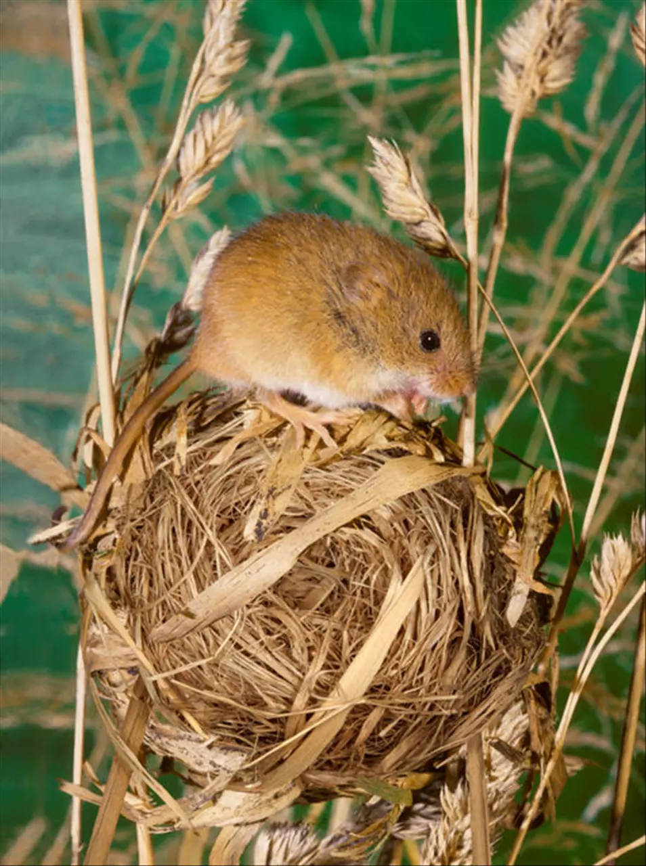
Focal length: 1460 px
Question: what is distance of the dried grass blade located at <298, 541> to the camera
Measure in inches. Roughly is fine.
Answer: 10 inches

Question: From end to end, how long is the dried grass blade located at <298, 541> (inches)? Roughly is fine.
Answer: 2 inches

